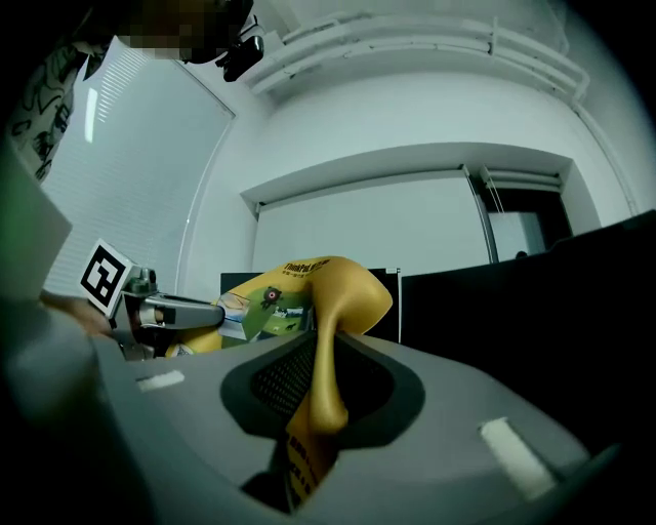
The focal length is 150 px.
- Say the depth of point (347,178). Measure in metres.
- Somewhere near 0.78 m.
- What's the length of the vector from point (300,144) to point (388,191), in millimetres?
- That's roughly 588 mm.
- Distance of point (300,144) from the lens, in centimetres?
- About 80 cm.
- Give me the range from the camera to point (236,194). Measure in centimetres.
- The depth is 88 cm.
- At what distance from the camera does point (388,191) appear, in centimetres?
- 69 cm from the camera.
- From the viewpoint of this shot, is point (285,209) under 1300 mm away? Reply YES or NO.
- YES
